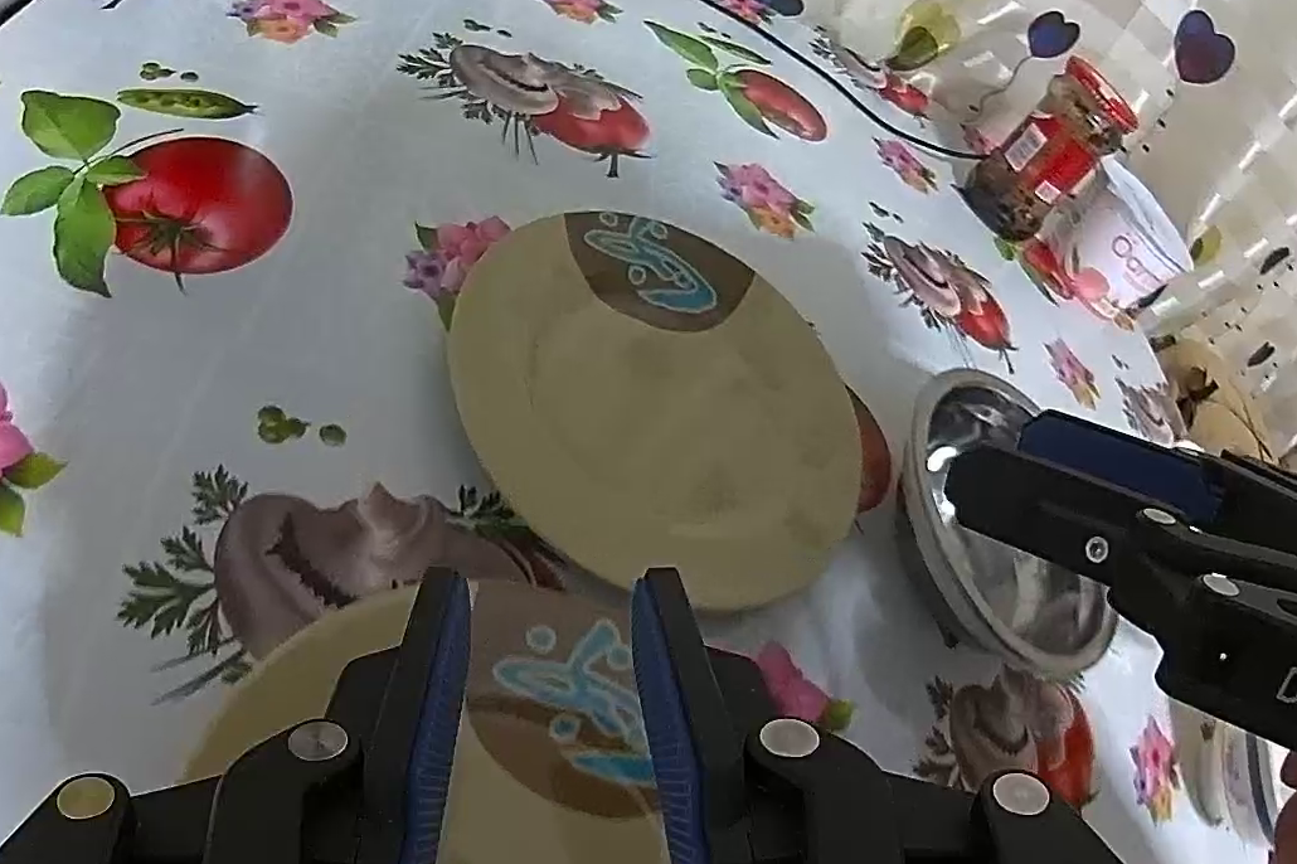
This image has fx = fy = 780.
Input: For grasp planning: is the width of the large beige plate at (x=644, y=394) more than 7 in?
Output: no
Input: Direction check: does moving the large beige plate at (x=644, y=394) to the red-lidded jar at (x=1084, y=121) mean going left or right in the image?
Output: right
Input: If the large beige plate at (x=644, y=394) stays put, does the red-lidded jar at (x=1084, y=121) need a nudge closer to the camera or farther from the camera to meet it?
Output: closer
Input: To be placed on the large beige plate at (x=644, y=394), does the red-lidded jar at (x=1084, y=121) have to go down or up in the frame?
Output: down
